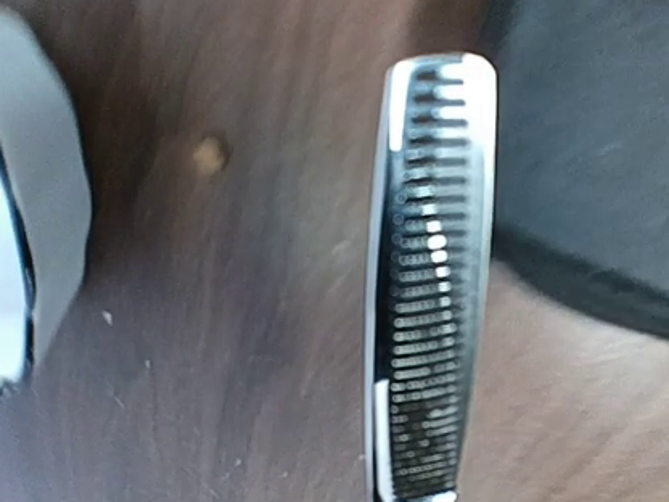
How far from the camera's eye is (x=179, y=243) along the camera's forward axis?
15.6 centimetres

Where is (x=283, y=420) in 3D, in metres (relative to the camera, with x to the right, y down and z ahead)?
(-0.018, 0.056, 0.175)

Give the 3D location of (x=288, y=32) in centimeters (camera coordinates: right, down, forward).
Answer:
(-1.2, -5.2, 12.4)

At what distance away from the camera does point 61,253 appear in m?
0.136

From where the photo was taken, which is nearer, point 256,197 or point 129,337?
point 256,197

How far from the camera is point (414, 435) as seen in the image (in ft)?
0.256

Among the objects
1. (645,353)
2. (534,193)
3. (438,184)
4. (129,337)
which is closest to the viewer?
(438,184)

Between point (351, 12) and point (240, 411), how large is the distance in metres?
0.130

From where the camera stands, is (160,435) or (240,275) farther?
(160,435)

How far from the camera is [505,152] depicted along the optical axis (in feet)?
0.355

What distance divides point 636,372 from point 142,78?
162 millimetres

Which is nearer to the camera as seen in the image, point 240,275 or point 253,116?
point 253,116

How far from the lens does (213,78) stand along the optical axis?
0.133 m

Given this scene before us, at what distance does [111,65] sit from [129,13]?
16mm

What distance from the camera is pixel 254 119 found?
135 mm

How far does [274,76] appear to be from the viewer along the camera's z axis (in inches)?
5.08

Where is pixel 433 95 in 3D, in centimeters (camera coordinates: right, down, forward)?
(1.2, -1.9, 6.4)

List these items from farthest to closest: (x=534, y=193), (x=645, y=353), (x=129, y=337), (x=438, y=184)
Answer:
(x=129, y=337), (x=645, y=353), (x=534, y=193), (x=438, y=184)

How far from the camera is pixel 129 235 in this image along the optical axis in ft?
0.525

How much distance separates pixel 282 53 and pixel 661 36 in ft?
0.285

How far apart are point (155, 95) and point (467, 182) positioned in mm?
104

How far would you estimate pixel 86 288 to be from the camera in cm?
17.4

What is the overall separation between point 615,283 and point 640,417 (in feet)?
0.188
